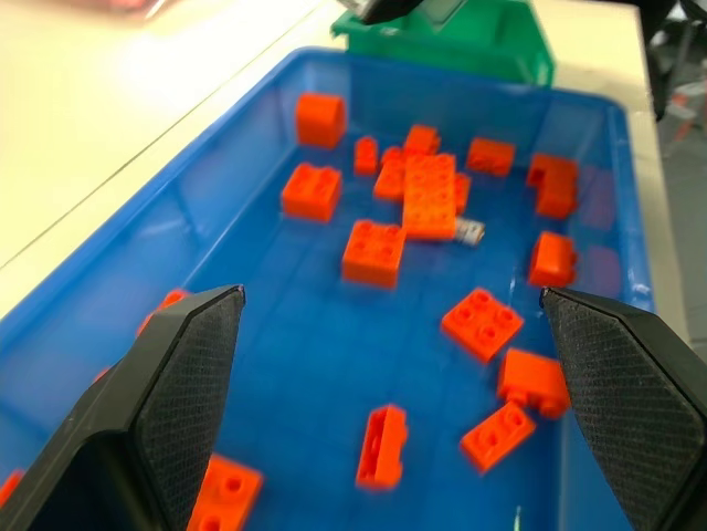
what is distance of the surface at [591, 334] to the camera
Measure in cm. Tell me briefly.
The camera is separated from the surface at [591, 334] by 8.2cm.

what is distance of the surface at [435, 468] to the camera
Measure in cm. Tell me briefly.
The camera is separated from the surface at [435, 468] by 18.1cm.

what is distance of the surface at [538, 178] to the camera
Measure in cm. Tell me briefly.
The camera is separated from the surface at [538, 178] by 30.6cm.

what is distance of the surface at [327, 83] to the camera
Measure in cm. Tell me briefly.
The camera is separated from the surface at [327, 83] by 33.3cm.

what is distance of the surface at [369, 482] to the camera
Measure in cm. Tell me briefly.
The camera is separated from the surface at [369, 482] by 17.2cm.

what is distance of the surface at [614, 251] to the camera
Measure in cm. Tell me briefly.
The camera is separated from the surface at [614, 251] by 20.2cm.

